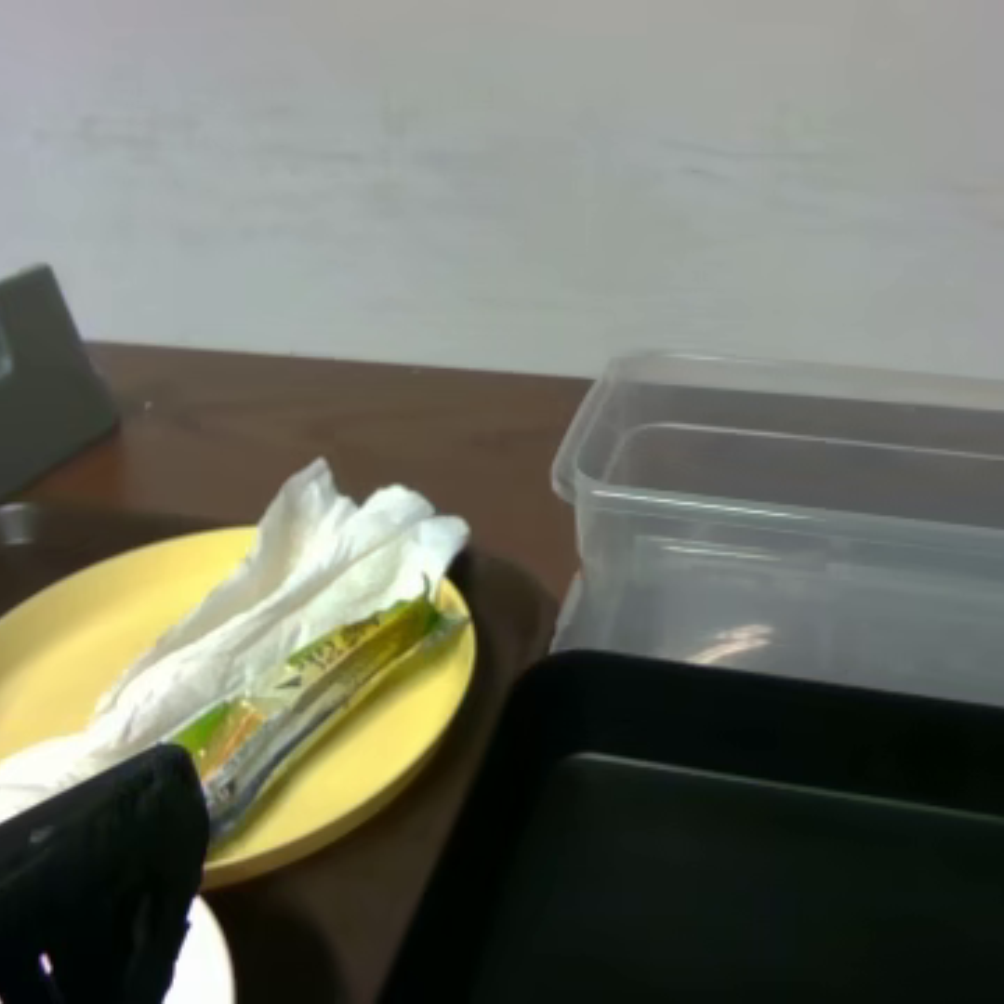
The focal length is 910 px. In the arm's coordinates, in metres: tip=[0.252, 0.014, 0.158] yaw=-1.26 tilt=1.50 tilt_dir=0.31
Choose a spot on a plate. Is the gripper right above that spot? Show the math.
Plate: pixel (29, 673)
Spot straight below the gripper: below the picture
Offset right in the picture ≈ -0.232 m
Offset up in the picture ≈ 0.199 m
Picture right, in the arm's axes = (cos(yaw), sin(yaw)) = (cos(-1.26), sin(-1.26)) = (0.306, -0.952)
Picture up, in the arm's axes = (-sin(yaw), cos(yaw)) = (0.952, 0.306)
Move = offset right × picture right + offset up × picture up = -0.232 × (0.306, -0.952) + 0.199 × (0.952, 0.306) = (0.118, 0.282) m
New position = tip + move = (0.252, 0.014) + (0.118, 0.282) = (0.370, 0.296) m
Distance to move = √(0.118² + 0.282²) = 0.306 m
Lined up (within 0.02 m)? 0.306 ≥ 0.02, so no
